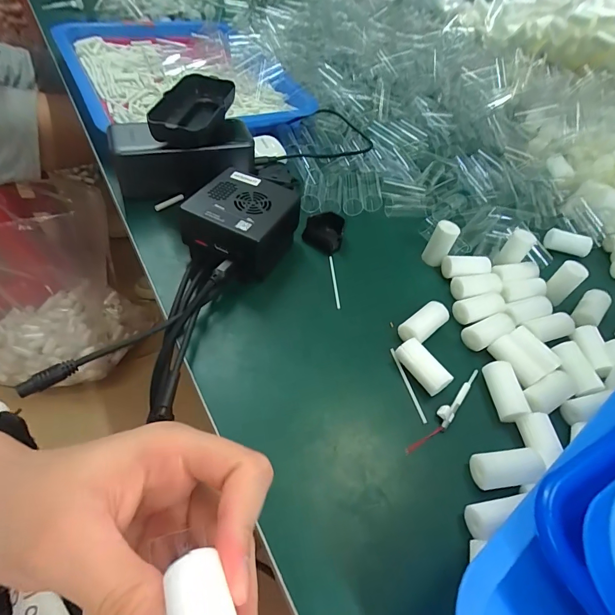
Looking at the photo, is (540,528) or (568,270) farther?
(568,270)

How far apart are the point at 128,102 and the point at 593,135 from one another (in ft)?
1.86

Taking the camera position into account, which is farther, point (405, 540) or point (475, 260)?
point (475, 260)

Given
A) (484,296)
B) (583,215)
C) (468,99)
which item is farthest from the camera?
(468,99)

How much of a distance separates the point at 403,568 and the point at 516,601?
5.4 centimetres

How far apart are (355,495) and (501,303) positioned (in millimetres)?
204

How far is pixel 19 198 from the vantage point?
82.2 centimetres

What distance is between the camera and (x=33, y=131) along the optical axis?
678 millimetres

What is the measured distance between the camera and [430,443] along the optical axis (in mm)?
249

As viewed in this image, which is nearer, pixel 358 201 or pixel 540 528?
pixel 540 528

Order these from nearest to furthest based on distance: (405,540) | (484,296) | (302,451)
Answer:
(405,540)
(302,451)
(484,296)

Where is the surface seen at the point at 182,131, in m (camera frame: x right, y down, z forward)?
(-0.103, -0.145, 0.311)

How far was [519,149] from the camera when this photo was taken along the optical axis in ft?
1.61

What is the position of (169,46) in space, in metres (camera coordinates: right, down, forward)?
(-0.192, -0.364, 0.527)

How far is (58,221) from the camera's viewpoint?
85.4 cm

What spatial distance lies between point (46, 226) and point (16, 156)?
0.19 metres

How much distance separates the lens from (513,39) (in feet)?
2.49

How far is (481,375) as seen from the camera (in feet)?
0.94

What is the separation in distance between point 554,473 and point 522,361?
11.1 centimetres

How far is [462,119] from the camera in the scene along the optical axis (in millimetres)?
553

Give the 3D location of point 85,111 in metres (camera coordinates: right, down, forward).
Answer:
(-0.238, -0.211, 0.407)

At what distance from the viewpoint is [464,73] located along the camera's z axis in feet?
1.81

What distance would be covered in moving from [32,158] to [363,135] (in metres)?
0.62
